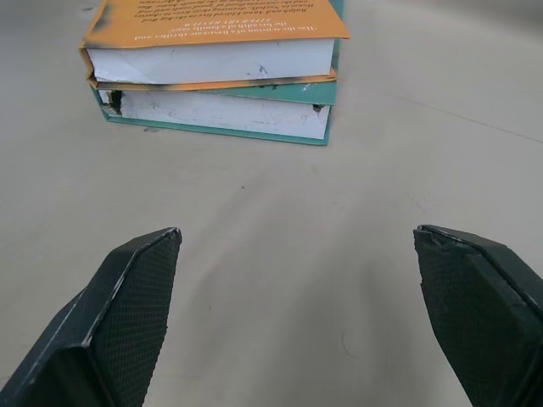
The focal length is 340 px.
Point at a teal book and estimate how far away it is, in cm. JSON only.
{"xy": [291, 114], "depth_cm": 21.2}
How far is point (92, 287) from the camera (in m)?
0.065
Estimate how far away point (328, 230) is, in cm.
17.2
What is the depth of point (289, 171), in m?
0.203
